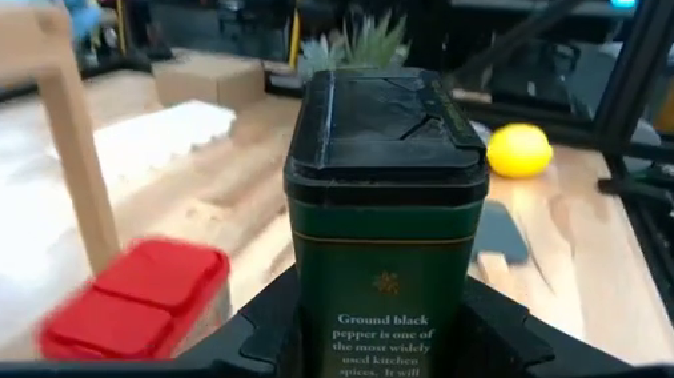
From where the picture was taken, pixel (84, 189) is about 22.2 centimeters away.
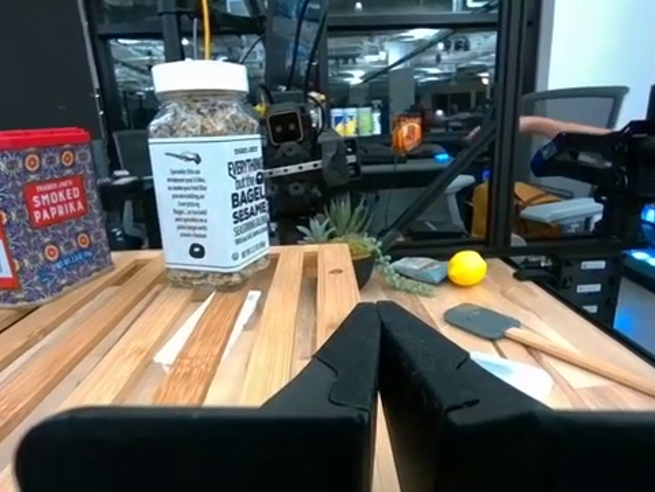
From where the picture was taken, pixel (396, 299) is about 56.1 centimeters away.
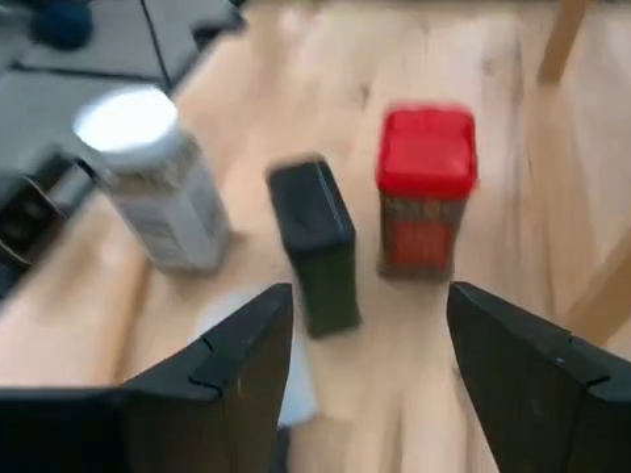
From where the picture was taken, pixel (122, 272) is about 28.2 centimeters away.
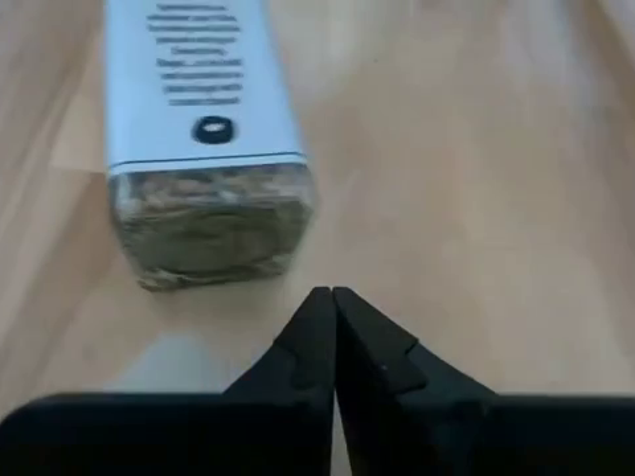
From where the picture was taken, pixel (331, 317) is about 8.5 centimeters away.
